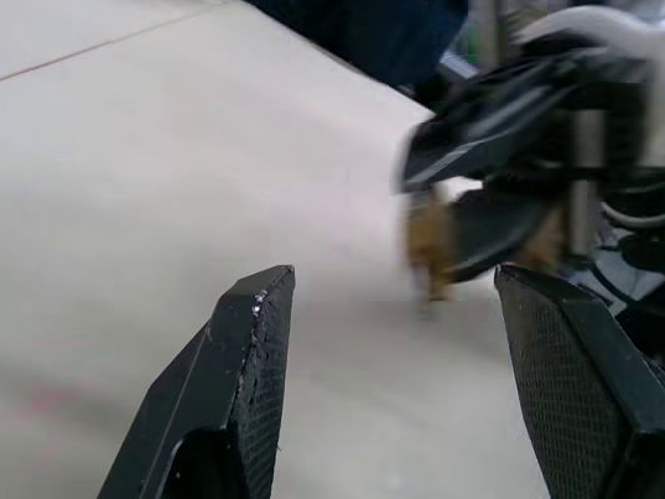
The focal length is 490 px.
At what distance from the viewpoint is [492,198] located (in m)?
0.17

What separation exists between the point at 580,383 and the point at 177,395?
2.14 inches

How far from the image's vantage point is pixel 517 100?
13.6 centimetres

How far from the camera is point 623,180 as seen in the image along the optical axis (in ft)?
0.49

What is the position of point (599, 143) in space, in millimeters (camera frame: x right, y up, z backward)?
(83, 33, -147)

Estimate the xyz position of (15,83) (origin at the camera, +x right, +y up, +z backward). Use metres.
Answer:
(-0.196, 0.103, -0.304)

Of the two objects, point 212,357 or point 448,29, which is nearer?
point 212,357

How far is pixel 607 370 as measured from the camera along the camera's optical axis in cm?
6.2

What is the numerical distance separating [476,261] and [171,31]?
0.45 meters

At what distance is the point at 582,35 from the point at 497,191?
6.1 cm

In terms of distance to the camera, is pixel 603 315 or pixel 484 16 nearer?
pixel 603 315

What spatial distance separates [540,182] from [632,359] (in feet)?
0.36

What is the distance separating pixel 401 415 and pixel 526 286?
17.6 cm

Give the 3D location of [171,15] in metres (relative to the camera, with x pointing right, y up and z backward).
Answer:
(-0.168, 0.244, -0.507)

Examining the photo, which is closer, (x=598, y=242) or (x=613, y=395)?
(x=613, y=395)

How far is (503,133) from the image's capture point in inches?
5.04

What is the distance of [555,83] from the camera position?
144 mm

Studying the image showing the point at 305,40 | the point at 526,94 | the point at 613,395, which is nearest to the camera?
the point at 613,395

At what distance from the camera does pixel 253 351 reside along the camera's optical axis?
0.227 ft

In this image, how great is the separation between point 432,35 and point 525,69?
1.970 ft

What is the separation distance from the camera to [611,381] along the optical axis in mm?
61

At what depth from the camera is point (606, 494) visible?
0.201 feet

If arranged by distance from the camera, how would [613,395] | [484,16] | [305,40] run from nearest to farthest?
[613,395] < [484,16] < [305,40]
